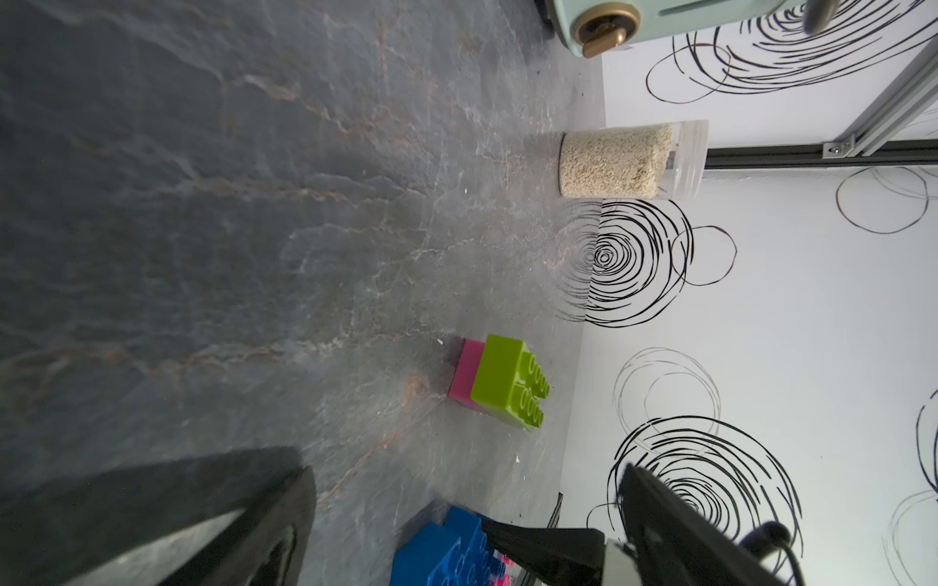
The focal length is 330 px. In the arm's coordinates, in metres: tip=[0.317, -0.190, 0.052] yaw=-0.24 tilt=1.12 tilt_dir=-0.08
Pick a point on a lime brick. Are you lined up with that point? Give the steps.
Lime brick: pixel (503, 381)
Where the gripper would land if lowered straight down: (350, 432)
Error right in the picture ≈ 0.061 m
Error up in the picture ≈ -0.007 m, after correcting for the viewing angle (in raw pixels, the point is above the landing spot)
Picture right, in the arm's axes = (cos(yaw), sin(yaw)) = (cos(-0.24), sin(-0.24)) = (0.971, -0.238)
Picture up, in the arm's axes = (-sin(yaw), cos(yaw)) = (0.238, 0.971)
Move = error right * picture right + error up * picture up = 0.061 * (0.971, -0.238) + (-0.007) * (0.238, 0.971) = (0.058, -0.021) m
Goal = tip + move = (0.317, -0.190) + (0.058, -0.021) = (0.375, -0.211) m
Distance to move = sqrt(0.058^2 + (-0.021)^2) = 0.062 m
Lined up (within 0.02 m)? 0.062 >= 0.02, so no
